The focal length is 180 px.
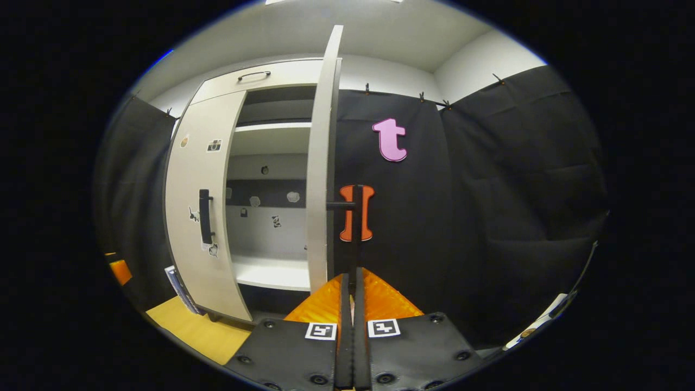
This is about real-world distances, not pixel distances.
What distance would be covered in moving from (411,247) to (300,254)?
576mm

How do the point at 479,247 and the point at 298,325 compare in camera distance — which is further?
the point at 479,247

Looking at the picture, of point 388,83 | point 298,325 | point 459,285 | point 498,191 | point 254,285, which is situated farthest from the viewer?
point 388,83

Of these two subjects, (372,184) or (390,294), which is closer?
(390,294)

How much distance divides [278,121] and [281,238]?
545 mm

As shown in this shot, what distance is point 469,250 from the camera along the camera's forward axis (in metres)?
0.798

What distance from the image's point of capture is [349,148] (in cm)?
84.8

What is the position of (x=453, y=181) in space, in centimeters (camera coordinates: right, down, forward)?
(64.8, -12.7, 92.9)

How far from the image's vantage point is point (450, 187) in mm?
896

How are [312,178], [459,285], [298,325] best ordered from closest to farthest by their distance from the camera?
[298,325] < [312,178] < [459,285]

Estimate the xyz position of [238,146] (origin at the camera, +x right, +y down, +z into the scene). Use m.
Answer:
(-0.368, -0.200, 0.471)

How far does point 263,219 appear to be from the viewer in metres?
0.636

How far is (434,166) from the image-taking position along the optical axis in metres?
0.889

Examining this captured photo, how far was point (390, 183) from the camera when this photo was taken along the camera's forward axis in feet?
2.826

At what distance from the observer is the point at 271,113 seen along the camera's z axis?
21.17 inches

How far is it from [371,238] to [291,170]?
0.521 metres

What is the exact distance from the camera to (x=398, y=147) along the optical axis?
2.873 ft

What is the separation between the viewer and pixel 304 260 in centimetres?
59.5

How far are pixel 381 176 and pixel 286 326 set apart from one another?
84.7 centimetres

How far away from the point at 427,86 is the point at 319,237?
1.978 m

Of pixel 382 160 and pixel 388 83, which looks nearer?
pixel 382 160

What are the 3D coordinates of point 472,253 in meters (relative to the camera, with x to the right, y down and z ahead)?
(0.718, 0.352, 0.776)

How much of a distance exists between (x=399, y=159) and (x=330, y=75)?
798 mm
